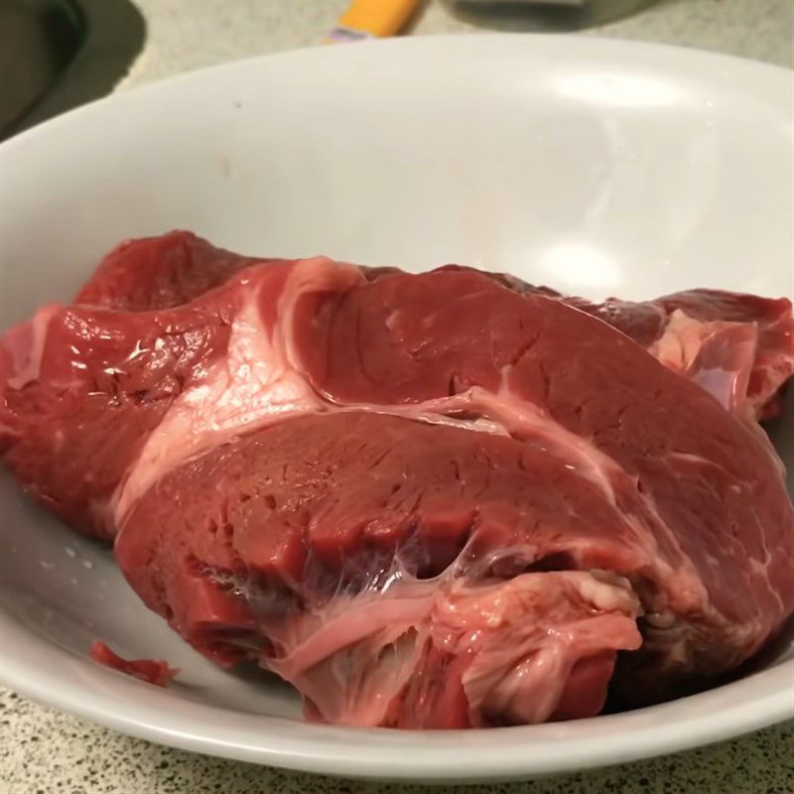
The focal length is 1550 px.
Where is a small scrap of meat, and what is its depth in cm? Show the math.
Position in the image: (134, 665)
Edges: (90, 651), (173, 678)
Size in pixels = √((173 − 90)² + (678 − 651)²) = 87 px
Real size ≈ 2.4 cm
Depth = focal length × real size / size in pixels = 1550 × 2.4 / 87 = 42.8 cm
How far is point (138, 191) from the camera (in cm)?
54.8
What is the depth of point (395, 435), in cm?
41.8
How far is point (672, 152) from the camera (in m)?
0.552
